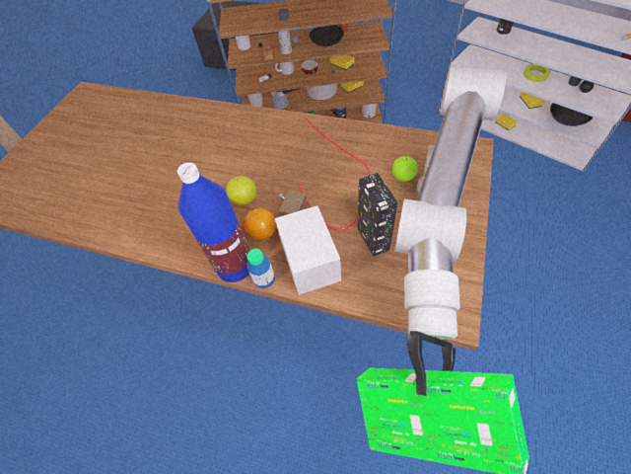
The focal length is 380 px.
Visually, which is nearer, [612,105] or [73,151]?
[73,151]

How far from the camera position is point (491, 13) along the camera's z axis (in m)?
1.69

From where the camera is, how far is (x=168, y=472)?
4.285ft

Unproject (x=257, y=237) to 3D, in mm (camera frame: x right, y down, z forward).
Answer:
(-131, 1, 864)

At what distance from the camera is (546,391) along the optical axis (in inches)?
53.54

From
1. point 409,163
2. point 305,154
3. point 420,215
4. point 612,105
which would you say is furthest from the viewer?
point 612,105

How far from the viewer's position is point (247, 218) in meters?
0.86

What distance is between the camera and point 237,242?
750 mm

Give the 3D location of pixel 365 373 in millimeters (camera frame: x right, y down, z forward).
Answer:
(68, 187, 519)

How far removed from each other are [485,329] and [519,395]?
9.96 inches

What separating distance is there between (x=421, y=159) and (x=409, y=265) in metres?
0.55

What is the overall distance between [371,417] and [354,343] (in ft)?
3.37

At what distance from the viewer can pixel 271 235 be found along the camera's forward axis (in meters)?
0.91

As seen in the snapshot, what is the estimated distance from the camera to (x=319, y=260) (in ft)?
2.45

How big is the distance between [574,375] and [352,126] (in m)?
1.21

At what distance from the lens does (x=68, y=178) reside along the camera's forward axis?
1.07 m

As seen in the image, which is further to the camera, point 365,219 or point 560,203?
point 560,203

